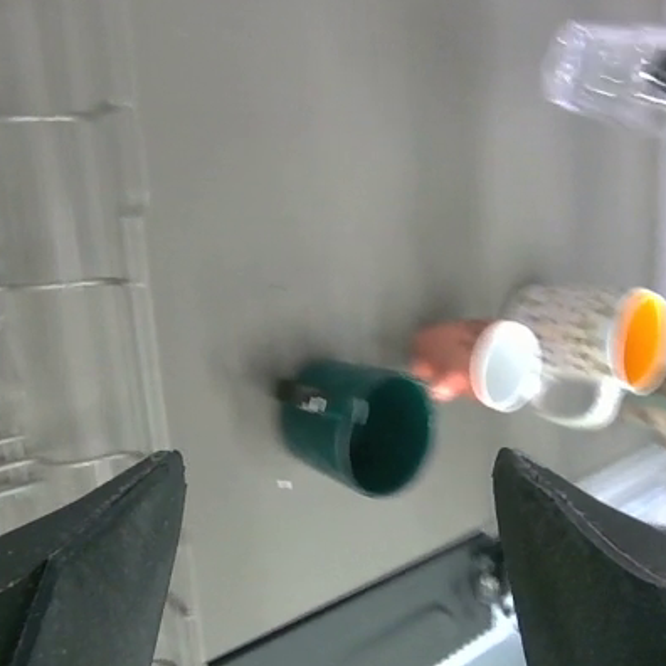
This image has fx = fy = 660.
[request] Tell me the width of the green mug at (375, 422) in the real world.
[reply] A gripper closing on the green mug at (375, 422) needs an opening of about 11.2cm.
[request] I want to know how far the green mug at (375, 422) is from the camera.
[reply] In this image, the depth of the green mug at (375, 422) is roughly 51.1cm.
